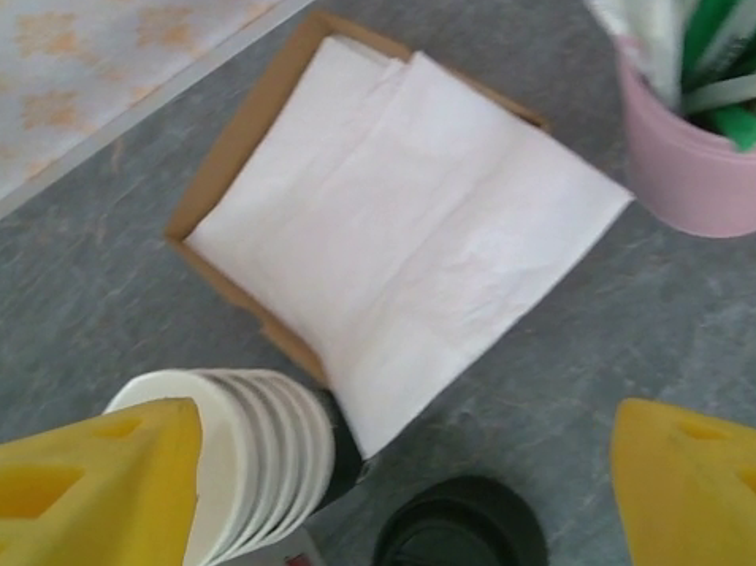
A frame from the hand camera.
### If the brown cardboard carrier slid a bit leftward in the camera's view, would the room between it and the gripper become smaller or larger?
larger

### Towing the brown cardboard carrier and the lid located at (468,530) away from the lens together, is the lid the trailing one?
yes

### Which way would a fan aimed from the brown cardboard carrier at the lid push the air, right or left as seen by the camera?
right

